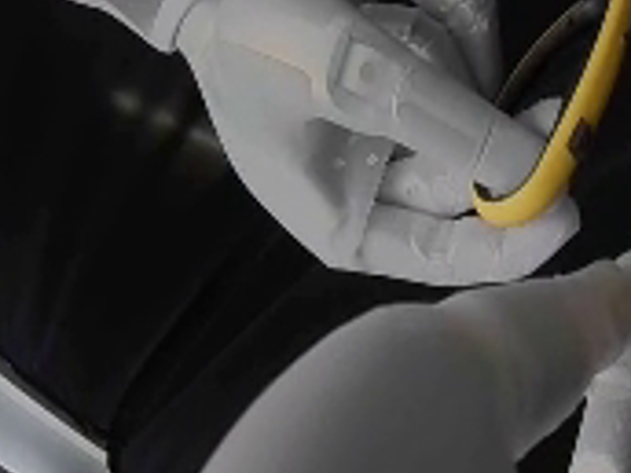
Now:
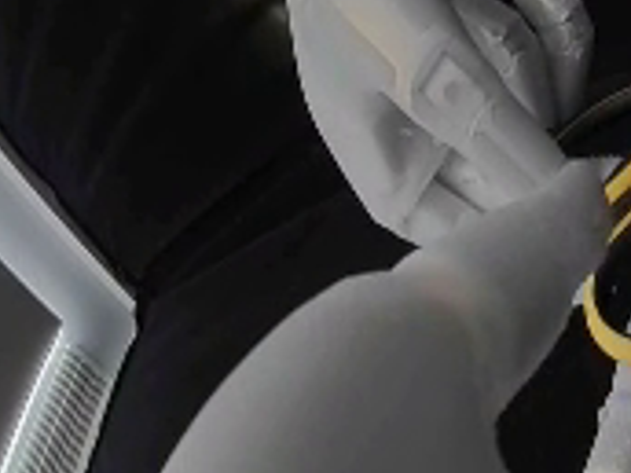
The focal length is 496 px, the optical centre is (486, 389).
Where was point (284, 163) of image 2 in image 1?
[227, 279]
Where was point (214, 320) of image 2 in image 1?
[186, 449]
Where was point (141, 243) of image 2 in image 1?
[103, 394]
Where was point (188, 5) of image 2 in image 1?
[111, 150]
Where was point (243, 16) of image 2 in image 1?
[166, 145]
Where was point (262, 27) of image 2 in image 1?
[186, 151]
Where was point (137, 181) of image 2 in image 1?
[89, 334]
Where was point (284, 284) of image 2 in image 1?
[246, 394]
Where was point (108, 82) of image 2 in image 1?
[46, 243]
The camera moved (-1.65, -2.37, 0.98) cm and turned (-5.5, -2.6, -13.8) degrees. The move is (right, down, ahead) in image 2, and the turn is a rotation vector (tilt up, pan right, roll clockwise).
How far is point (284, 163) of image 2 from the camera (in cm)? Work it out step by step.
Same point in image 1: (227, 279)
Lens distortion: too large to triangulate
Estimated depth ≈ 117.1 cm
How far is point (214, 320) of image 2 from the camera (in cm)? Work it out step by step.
Same point in image 1: (186, 449)
Lens distortion: too large to triangulate
Estimated depth ≈ 106.7 cm
